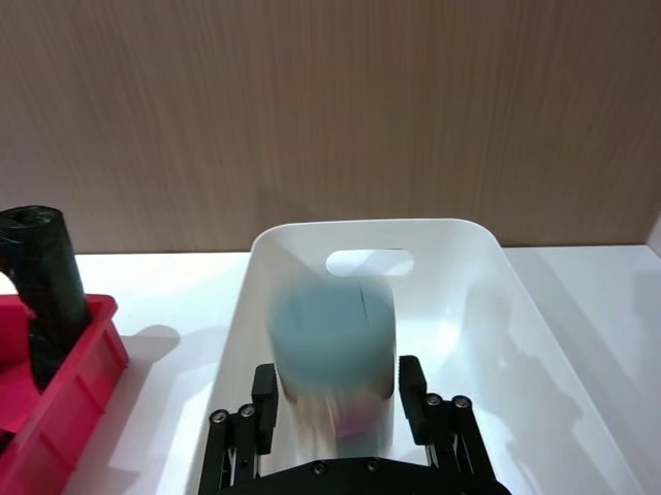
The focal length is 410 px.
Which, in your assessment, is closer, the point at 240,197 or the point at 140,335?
the point at 140,335

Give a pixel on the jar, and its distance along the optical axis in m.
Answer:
(334, 345), 0.123 m

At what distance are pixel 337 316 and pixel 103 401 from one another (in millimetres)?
308

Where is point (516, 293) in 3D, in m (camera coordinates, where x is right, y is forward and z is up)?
(0.128, 0.276, -0.031)

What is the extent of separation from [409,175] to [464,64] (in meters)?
0.12

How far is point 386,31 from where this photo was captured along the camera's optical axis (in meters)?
0.37

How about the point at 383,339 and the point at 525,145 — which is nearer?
the point at 383,339

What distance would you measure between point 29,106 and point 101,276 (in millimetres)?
203

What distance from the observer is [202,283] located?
0.48 metres

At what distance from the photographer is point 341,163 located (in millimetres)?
446

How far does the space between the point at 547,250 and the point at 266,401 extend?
17.77 inches

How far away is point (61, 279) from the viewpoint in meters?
0.30

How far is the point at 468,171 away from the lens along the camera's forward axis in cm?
44.3

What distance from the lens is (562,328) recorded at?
0.39 metres

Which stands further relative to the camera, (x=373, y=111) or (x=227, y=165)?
(x=227, y=165)

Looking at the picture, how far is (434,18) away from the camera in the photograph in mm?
357

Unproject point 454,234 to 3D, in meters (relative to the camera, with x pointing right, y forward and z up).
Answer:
(0.106, 0.342, 0.011)

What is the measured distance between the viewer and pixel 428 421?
0.445 feet

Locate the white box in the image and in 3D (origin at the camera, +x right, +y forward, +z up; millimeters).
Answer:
(485, 248), at (126, 326, 0)
